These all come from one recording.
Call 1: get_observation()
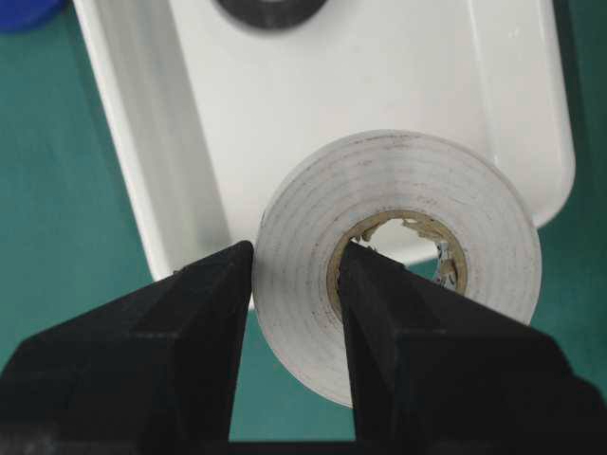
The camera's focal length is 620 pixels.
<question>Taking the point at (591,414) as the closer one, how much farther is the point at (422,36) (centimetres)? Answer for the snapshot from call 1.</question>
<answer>25.5 centimetres</answer>
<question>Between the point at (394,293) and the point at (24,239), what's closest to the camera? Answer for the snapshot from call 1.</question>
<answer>the point at (394,293)</answer>
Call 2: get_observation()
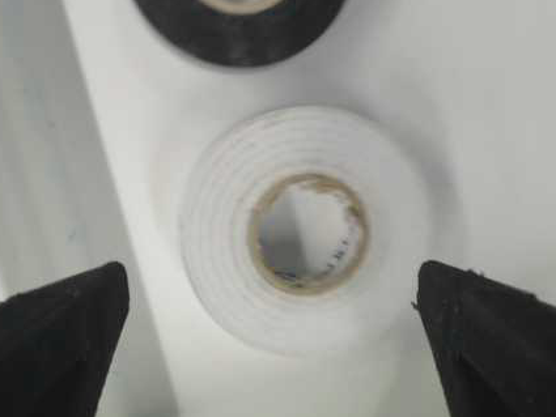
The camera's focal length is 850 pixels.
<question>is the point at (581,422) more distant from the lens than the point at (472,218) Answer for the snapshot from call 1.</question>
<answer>no</answer>
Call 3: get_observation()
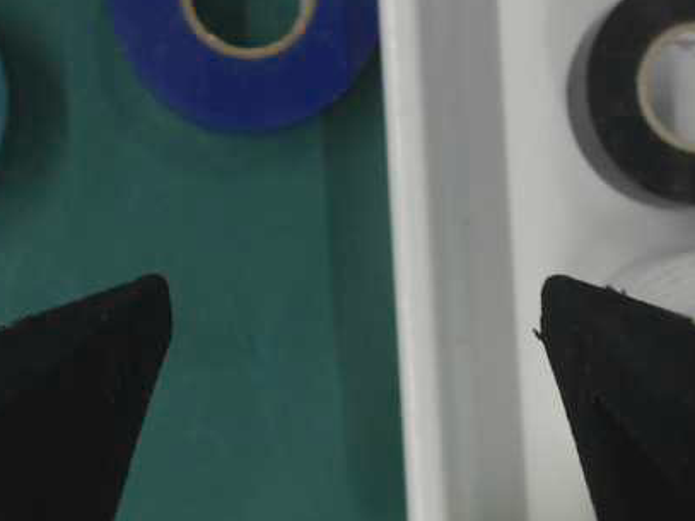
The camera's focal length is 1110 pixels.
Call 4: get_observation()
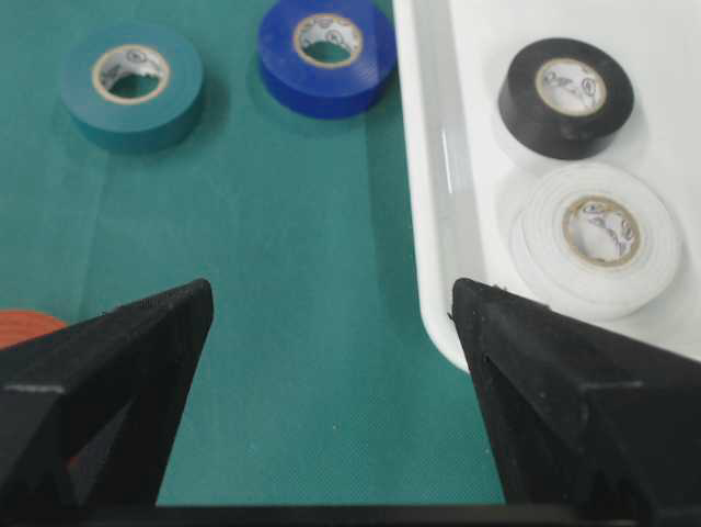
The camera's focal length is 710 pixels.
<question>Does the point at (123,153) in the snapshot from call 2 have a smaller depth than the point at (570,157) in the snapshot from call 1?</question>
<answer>yes</answer>
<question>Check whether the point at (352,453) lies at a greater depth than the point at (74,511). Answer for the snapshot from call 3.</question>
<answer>yes</answer>
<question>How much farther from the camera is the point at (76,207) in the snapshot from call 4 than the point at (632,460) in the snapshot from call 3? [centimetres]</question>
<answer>20.5 centimetres</answer>
